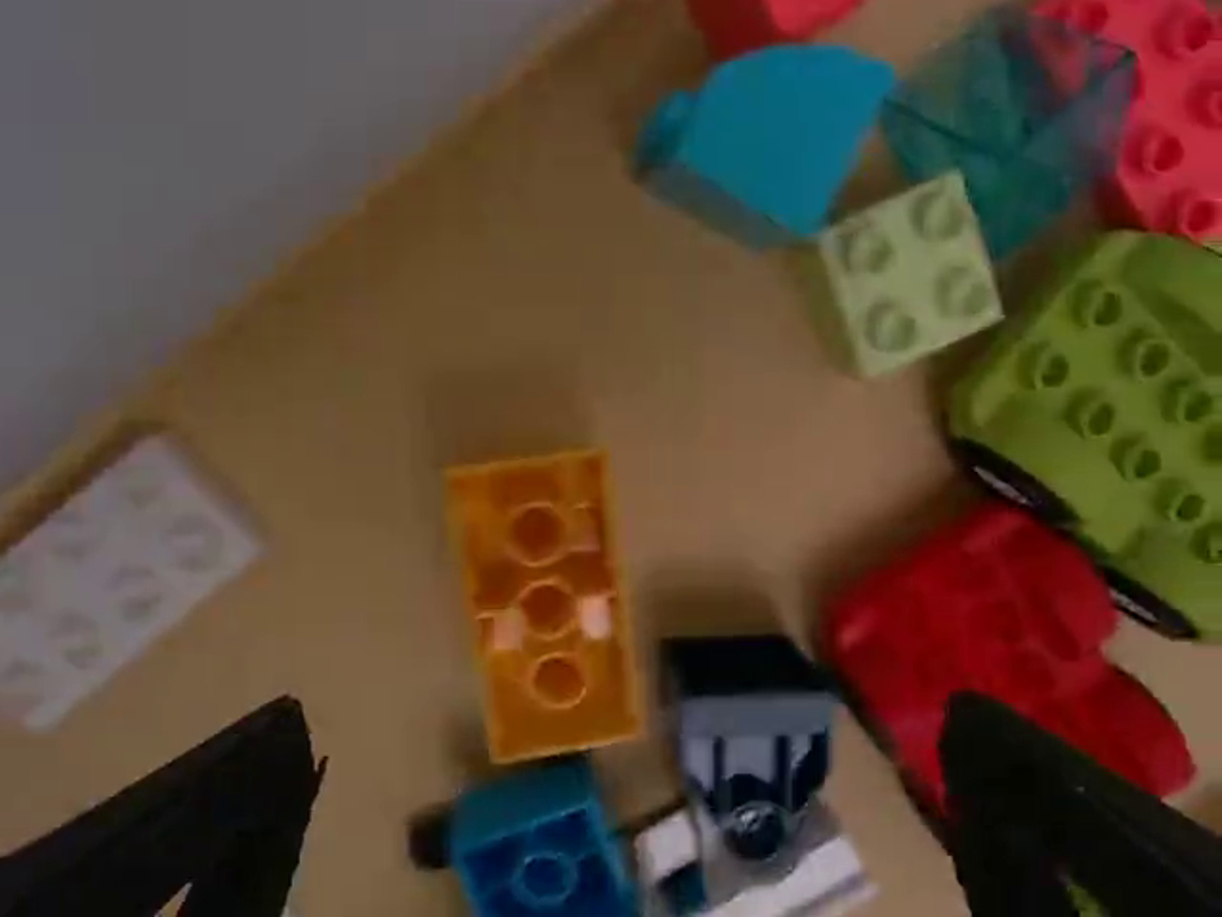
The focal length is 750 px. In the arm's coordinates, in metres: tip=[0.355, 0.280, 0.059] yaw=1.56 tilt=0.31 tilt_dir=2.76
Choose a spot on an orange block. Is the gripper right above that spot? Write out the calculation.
Orange block: pixel (548, 602)
Where the gripper would land: (597, 589)
Offset right in the image ~ -0.010 m
Offset up in the image ~ -0.003 m
Image right, in the arm's axes = (cos(yaw), sin(yaw)) = (cos(1.56), sin(1.56)) = (0.011, 1.000)
Image up, in the arm's axes = (-sin(yaw), cos(yaw)) = (-1.000, 0.011)
Move = offset right * image right + offset up * image up = -0.010 * (0.011, 1.000) + (-0.003) * (-1.000, 0.011) = (0.003, -0.010) m
New position = tip + move = (0.355, 0.280) + (0.003, -0.010) = (0.358, 0.270) m
Distance to move = sqrt(0.003**2 + (-0.010)**2) = 0.010 m
Lined up (within 0.02 m)? 0.010 < 0.02, so yes
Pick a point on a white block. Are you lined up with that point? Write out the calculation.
White block: pixel (115, 575)
Where the gripper would land: (597, 589)
Offset right in the image ~ -0.100 m
Offset up in the image ~ 0.003 m
Image right, in the arm's axes = (cos(yaw), sin(yaw)) = (cos(1.56), sin(1.56)) = (0.011, 1.000)
Image up, in the arm's axes = (-sin(yaw), cos(yaw)) = (-1.000, 0.011)
Move = offset right * image right + offset up * image up = -0.100 * (0.011, 1.000) + 0.003 * (-1.000, 0.011) = (-0.004, -0.100) m
New position = tip + move = (0.355, 0.280) + (-0.004, -0.100) = (0.351, 0.180) m
Distance to move = sqrt((-0.004)**2 + (-0.100)**2) = 0.100 m
Lined up (within 0.02 m)? 0.100 >= 0.02, so no
